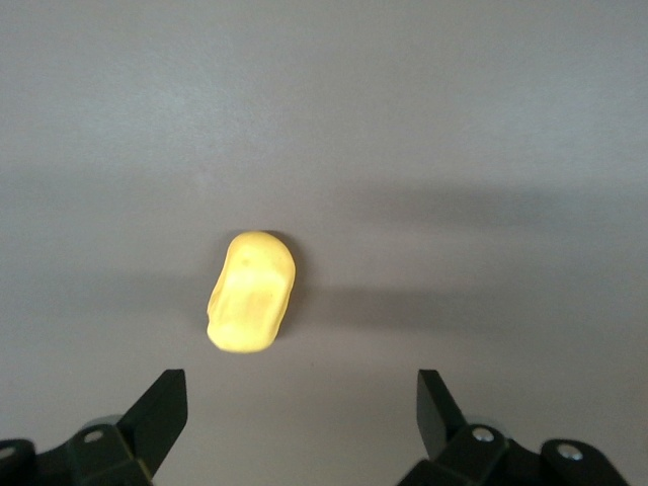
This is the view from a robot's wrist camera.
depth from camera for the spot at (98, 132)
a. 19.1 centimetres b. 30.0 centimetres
b
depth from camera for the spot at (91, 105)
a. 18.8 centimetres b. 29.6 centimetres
b
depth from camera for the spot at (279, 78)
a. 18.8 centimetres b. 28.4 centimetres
b
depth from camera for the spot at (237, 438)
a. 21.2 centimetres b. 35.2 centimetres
b
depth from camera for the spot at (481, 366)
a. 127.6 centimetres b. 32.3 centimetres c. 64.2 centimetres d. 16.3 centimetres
b
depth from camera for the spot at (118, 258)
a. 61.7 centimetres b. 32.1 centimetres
b
